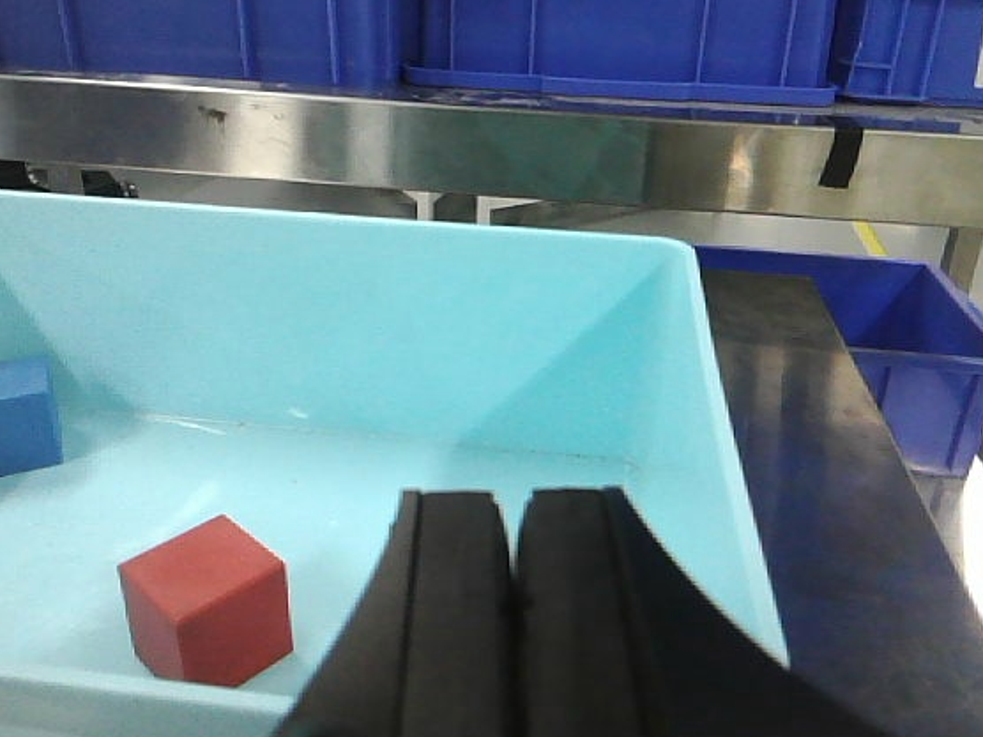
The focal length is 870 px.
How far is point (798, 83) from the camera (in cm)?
67.6
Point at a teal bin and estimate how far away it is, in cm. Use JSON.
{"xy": [271, 370], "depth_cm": 37.0}
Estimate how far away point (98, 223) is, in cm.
35.7
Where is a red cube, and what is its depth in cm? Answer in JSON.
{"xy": [209, 591], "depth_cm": 23.8}
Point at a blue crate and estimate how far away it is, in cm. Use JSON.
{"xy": [672, 7], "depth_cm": 67.3}
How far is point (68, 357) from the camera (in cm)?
38.2
